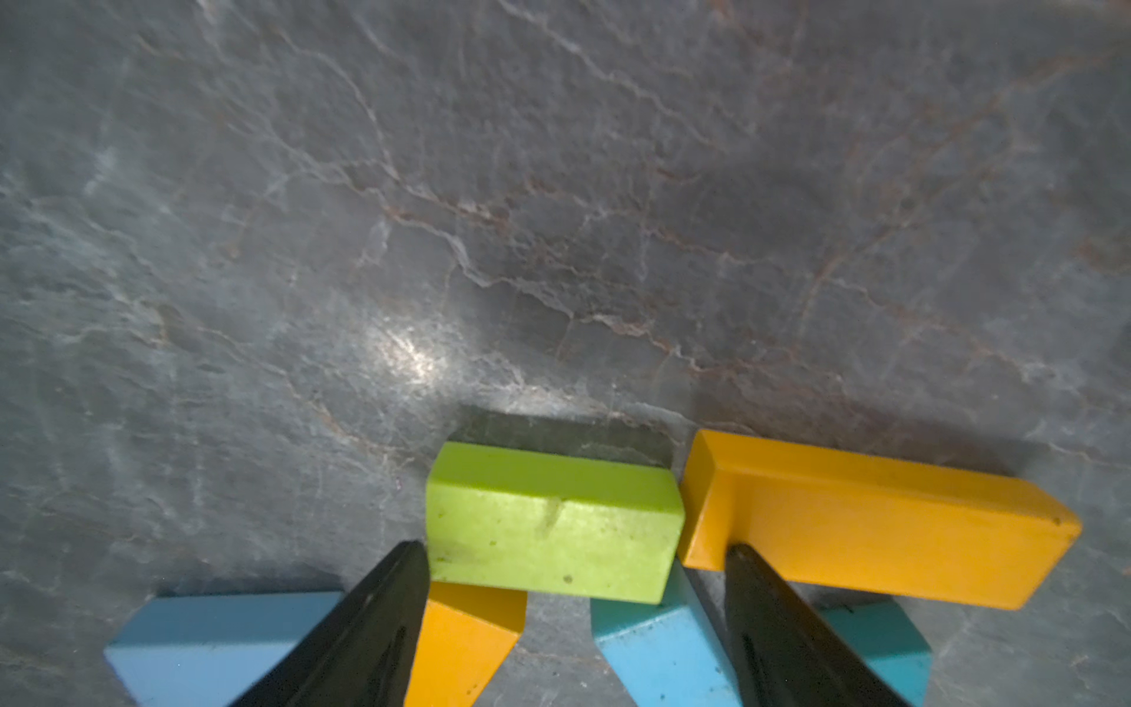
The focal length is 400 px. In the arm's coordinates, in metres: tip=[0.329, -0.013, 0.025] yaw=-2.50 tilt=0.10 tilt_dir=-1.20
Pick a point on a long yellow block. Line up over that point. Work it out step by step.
Long yellow block: at (869, 526)
Where the gripper would land: (571, 563)
Error right in the picture: about 0.070 m
Error up in the picture: about 0.010 m
Picture right, in the arm's axes = (cos(yaw), sin(yaw)) = (cos(-2.50), sin(-2.50)) = (-0.801, -0.598)
Picture up, in the arm's axes = (-sin(yaw), cos(yaw)) = (0.598, -0.801)
Move = error right * picture right + error up * picture up = 0.070 * (-0.801, -0.598) + 0.010 * (0.598, -0.801) = (-0.050, -0.050) m
New position = tip + move = (0.329, -0.013) + (-0.050, -0.050) = (0.279, -0.063) m
Distance to move = sqrt((-0.050)^2 + (-0.050)^2) = 0.071 m
Lined up to begin with (within 0.02 m)? 0.071 >= 0.02, so no
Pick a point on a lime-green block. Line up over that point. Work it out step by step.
Lime-green block: at (551, 526)
Where the gripper would land: (571, 563)
Error right in the picture: about -0.004 m
Error up in the picture: about 0.011 m
Picture right, in the arm's axes = (cos(yaw), sin(yaw)) = (cos(-2.50), sin(-2.50)) = (-0.801, -0.598)
Picture up, in the arm's axes = (-sin(yaw), cos(yaw)) = (0.598, -0.801)
Move = error right * picture right + error up * picture up = -0.004 * (-0.801, -0.598) + 0.011 * (0.598, -0.801) = (0.010, -0.006) m
New position = tip + move = (0.329, -0.013) + (0.010, -0.006) = (0.339, -0.019) m
Distance to move = sqrt(0.010^2 + (-0.006)^2) = 0.012 m
Lined up to begin with (within 0.02 m)? 0.012 < 0.02, so yes
